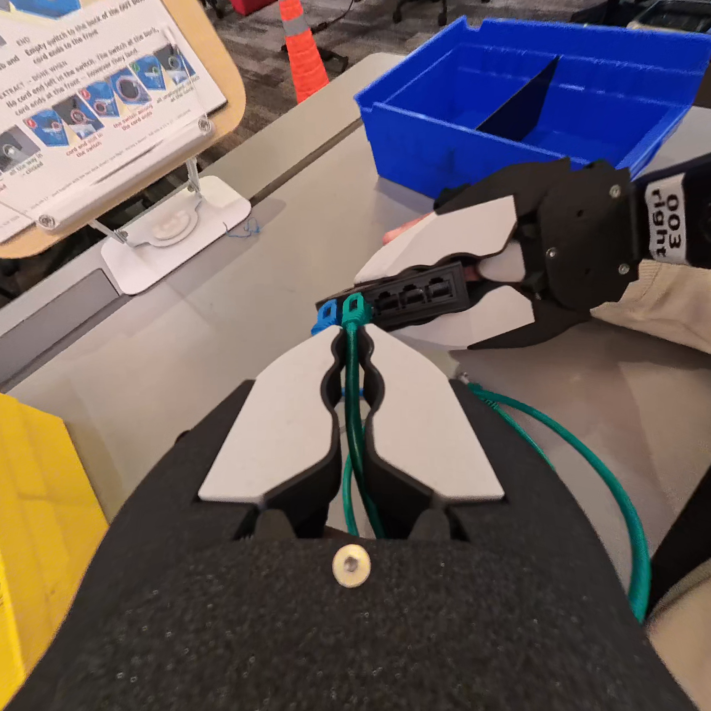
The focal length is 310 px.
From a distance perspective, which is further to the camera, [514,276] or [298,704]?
[514,276]

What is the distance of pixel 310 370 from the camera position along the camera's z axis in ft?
0.322

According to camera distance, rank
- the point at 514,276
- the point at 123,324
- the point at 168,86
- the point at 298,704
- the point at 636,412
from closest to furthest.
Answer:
1. the point at 298,704
2. the point at 514,276
3. the point at 636,412
4. the point at 168,86
5. the point at 123,324

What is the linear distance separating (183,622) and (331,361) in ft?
0.233

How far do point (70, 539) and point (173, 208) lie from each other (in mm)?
471

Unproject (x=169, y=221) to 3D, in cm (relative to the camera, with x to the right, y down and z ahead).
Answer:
(-29.2, -21.3, 48.2)

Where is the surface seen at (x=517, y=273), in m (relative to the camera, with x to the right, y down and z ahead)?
(0.099, -0.051, 0.187)

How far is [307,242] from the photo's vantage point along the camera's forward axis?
414mm

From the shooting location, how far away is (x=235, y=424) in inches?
3.13

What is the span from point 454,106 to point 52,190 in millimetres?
536

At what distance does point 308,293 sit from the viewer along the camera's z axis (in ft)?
1.227

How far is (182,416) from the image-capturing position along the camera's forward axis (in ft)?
1.074

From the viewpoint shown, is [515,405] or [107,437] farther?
[107,437]

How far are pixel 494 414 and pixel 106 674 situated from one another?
0.278ft

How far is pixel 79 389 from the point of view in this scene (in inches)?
14.66

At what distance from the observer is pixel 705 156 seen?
4.82 inches

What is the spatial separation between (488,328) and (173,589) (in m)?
0.172

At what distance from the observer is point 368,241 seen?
39.3 cm

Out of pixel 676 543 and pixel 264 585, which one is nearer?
pixel 264 585

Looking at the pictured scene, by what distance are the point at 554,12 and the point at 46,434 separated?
3.177 metres

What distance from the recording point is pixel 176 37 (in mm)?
323

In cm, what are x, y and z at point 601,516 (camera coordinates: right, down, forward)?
(17.8, 11.5, 22.2)

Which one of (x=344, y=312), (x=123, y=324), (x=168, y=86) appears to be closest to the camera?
(x=344, y=312)
